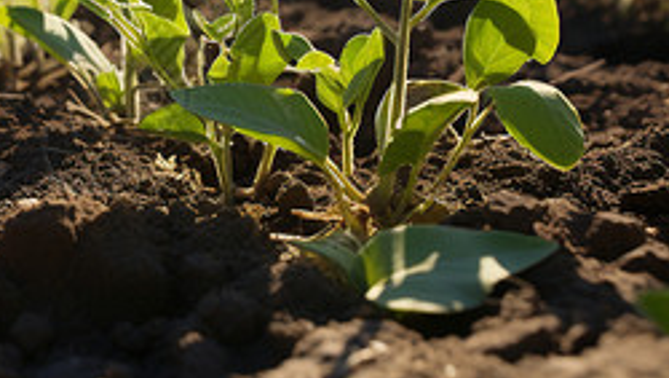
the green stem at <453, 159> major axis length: 2.3 in
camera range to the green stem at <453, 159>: 18.0 in
